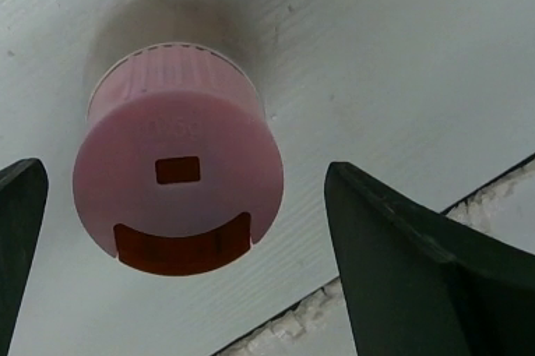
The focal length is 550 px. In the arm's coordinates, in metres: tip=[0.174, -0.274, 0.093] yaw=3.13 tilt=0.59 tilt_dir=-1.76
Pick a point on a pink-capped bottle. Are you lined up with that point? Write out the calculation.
Pink-capped bottle: at (178, 184)
Going straight down, the gripper lands at: (185, 169)
Gap right in the image: about -0.004 m
Gap up in the image: about 0.011 m, after correcting for the viewing angle (in raw pixels, the point is below the landing spot)
Image right, in the arm's axes = (cos(yaw), sin(yaw)) = (cos(3.13), sin(3.13)) = (-1.000, 0.012)
Image up, in the arm's axes = (-sin(yaw), cos(yaw)) = (-0.012, -1.000)
Move = gap right * image right + gap up * image up = -0.004 * (-1.000, 0.012) + 0.011 * (-0.012, -1.000) = (0.004, -0.011) m
Goal = tip + move = (0.174, -0.274) + (0.004, -0.011) = (0.178, -0.285) m
Length of the move = sqrt(0.004^2 + (-0.011)^2) = 0.012 m
Lined up (within 0.02 m)? 0.012 < 0.02, so yes
